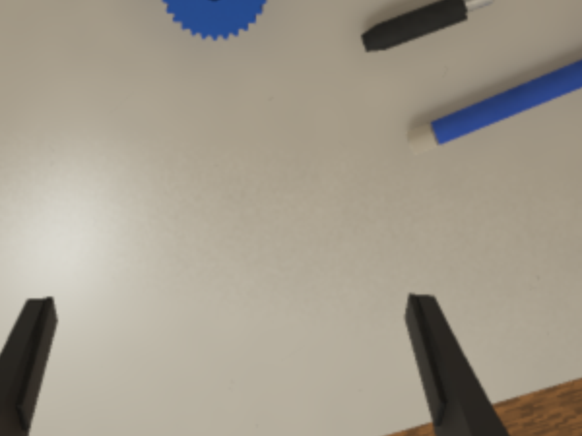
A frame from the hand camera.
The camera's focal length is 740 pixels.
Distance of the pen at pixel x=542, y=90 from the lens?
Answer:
29.7 cm.
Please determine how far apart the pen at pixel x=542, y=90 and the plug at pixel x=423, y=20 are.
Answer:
5.8 cm.
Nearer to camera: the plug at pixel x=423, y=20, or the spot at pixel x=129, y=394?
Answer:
The plug at pixel x=423, y=20.
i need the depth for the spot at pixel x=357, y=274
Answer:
36.5 cm.
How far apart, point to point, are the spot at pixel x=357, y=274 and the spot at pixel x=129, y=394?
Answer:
15.1 cm.
